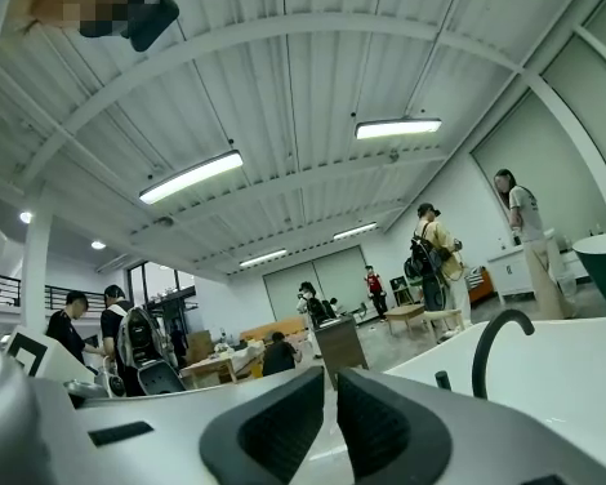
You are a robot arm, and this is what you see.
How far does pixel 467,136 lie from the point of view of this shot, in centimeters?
233
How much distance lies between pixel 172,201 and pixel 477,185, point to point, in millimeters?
4845
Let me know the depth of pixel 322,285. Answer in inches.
178
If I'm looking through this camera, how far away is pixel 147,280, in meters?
4.85
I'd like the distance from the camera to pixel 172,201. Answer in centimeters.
253
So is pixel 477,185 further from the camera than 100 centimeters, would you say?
yes
